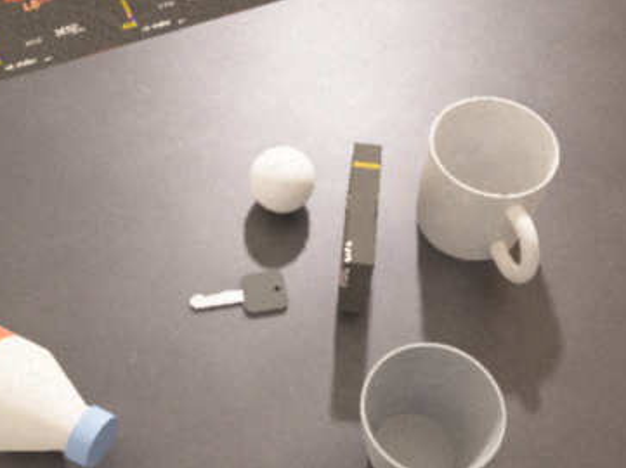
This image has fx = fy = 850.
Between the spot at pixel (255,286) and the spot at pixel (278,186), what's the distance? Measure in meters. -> 0.065 meters
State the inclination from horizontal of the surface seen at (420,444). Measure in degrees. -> 0°
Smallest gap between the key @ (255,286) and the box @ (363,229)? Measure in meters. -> 0.030 meters
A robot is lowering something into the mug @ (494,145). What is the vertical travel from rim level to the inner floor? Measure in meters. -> 0.072 meters
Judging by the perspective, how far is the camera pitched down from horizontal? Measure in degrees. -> 56°
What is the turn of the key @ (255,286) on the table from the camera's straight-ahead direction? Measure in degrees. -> 74°
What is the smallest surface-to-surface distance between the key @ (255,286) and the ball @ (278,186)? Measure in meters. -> 0.040 meters
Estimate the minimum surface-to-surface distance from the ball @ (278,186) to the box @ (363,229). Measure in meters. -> 0.022 meters
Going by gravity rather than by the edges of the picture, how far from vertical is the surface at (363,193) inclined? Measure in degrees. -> 90°
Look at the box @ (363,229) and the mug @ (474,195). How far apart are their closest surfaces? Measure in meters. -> 0.027 meters
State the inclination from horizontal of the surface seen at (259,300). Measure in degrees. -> 1°
